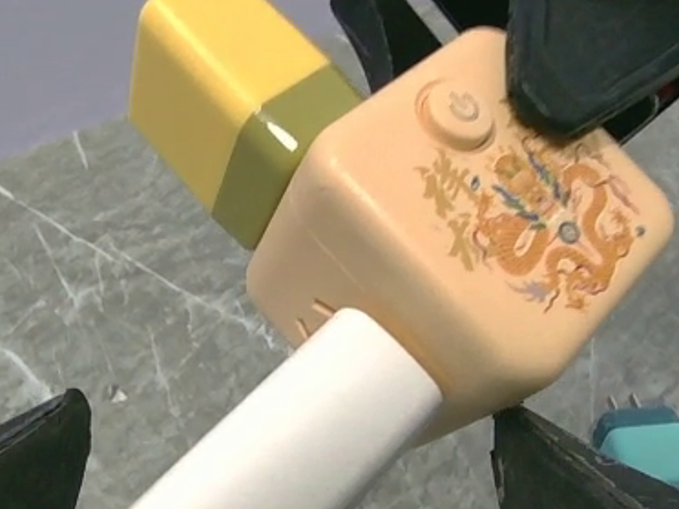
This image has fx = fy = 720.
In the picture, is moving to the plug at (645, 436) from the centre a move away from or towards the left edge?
away from
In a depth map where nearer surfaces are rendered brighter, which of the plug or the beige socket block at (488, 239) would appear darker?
the plug
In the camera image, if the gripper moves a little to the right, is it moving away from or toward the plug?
toward
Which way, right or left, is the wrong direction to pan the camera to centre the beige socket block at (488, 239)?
left
